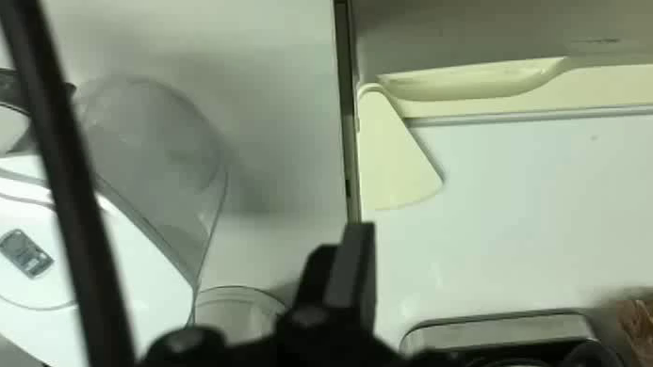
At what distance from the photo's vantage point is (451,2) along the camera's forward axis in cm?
85.8

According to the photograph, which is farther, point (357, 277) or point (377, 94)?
point (377, 94)

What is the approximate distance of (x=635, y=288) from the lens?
665 mm

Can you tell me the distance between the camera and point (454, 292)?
68.0cm

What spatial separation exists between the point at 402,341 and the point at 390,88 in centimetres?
26.7

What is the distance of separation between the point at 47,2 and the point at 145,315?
0.343 metres

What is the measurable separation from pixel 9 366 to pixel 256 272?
1.243 feet

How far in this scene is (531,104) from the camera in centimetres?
59.2

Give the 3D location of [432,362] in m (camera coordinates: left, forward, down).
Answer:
(-0.015, 0.096, 0.025)

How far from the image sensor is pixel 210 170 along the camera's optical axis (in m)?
0.716

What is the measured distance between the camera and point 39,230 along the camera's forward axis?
0.517m

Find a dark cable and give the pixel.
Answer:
(59, 144)

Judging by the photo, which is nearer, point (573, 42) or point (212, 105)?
point (573, 42)

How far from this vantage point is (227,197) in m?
0.804

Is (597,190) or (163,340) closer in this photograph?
(163,340)

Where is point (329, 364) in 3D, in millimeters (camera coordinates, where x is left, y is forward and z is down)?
(-1, 105, 27)

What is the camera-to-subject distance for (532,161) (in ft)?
2.009

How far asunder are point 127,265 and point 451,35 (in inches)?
15.04
